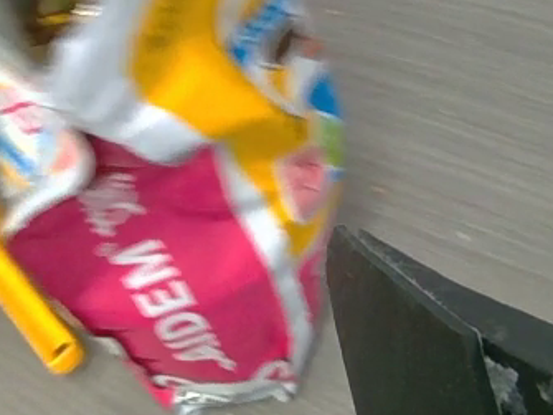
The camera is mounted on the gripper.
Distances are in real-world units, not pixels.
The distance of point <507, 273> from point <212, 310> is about 8 in.
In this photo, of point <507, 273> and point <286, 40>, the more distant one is point <507, 273>.
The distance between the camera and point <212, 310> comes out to 14 in.
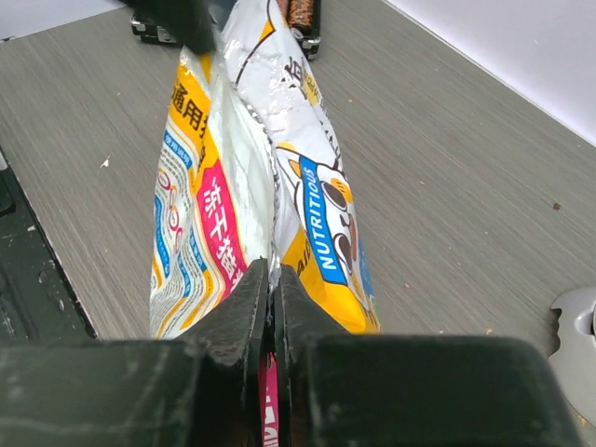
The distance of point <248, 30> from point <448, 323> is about 14 in.
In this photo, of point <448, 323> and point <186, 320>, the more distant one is point <448, 323>.
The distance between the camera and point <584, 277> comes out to 19 in.
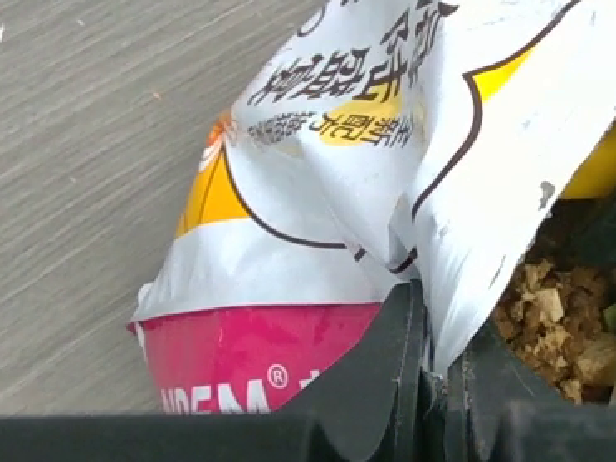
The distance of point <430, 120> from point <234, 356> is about 3 in.
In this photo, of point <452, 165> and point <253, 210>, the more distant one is point <253, 210>.
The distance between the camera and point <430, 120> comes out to 5 in.
